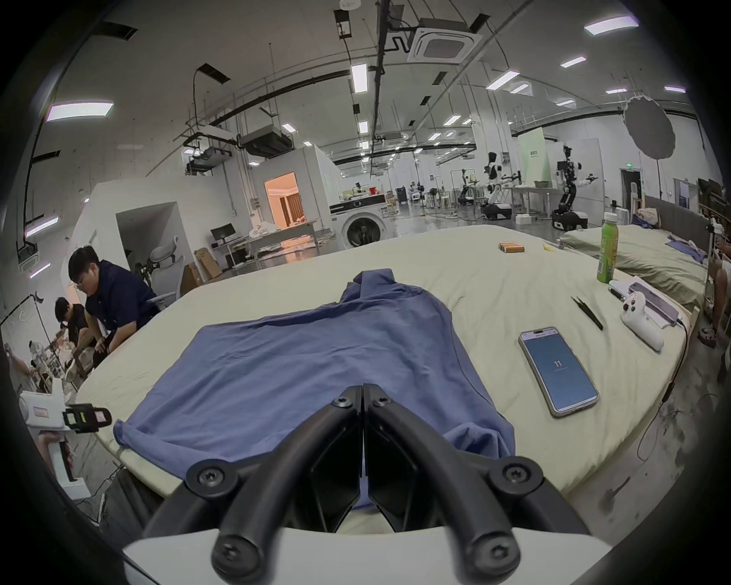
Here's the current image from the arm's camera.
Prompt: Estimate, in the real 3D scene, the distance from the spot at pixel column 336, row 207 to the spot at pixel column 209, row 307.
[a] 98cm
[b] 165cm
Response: b

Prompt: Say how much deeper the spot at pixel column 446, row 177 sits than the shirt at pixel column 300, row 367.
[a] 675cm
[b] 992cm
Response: a

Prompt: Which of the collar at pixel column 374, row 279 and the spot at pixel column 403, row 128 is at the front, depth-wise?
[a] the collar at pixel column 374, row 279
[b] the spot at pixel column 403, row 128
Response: a

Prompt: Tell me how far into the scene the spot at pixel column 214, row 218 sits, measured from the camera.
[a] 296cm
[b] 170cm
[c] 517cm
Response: c

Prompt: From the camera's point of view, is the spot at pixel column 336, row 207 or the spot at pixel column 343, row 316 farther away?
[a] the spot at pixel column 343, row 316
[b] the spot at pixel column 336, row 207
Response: b

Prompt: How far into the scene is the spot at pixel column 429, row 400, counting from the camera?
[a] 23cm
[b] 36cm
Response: a

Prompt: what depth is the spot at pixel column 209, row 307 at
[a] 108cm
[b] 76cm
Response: b

